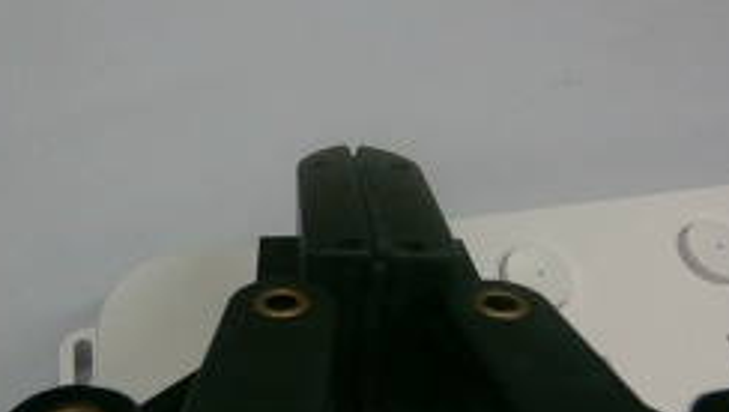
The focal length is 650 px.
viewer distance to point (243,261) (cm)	13
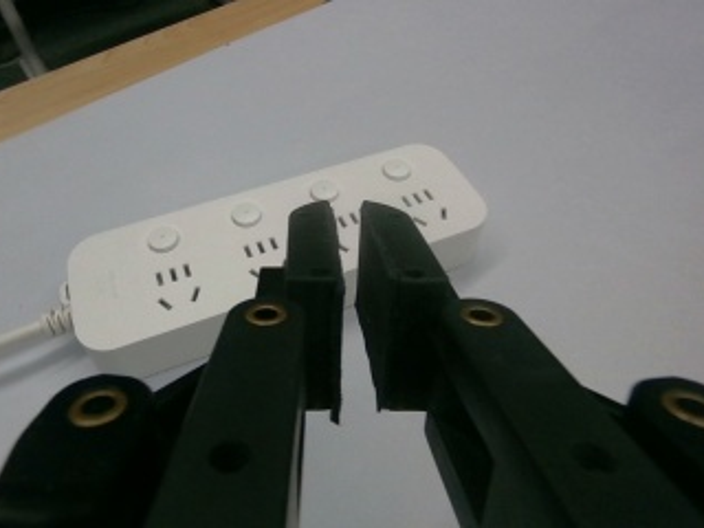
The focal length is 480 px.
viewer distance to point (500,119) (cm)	34
